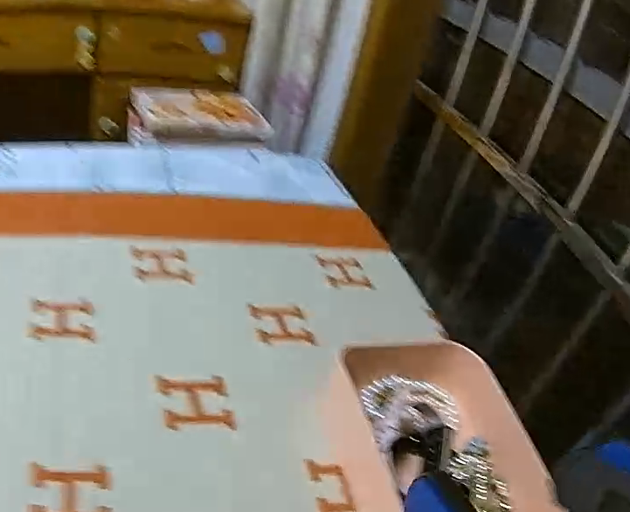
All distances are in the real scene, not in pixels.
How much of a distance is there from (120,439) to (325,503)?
0.14 metres

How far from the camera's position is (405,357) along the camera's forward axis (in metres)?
0.40

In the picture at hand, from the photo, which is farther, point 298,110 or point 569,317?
point 298,110

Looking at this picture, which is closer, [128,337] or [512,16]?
[128,337]

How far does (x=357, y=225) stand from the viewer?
59.6cm

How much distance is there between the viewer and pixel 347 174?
114.1 cm

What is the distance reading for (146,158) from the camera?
598 millimetres

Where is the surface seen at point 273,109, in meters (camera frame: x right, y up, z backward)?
(-0.088, 0.357, -1.283)

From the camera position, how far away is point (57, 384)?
317 mm

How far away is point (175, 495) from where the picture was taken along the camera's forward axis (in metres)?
0.28

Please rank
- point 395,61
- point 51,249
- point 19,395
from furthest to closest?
point 395,61, point 51,249, point 19,395

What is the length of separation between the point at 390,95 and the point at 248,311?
2.442 ft

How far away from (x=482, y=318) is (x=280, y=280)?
1.590ft

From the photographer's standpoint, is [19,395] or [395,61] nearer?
[19,395]

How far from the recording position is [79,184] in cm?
51.7

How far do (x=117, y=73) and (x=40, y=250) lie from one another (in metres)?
0.83

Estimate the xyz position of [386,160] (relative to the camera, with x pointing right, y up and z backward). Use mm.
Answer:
(158, 203, -1133)

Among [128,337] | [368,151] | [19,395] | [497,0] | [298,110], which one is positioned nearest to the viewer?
[19,395]

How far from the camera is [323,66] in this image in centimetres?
121.3

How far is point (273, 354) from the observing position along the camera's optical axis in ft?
1.32

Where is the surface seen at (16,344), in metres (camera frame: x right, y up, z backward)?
(-0.208, -0.060, -0.331)

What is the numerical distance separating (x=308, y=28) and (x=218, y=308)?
0.91 m

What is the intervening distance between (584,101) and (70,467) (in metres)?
0.74
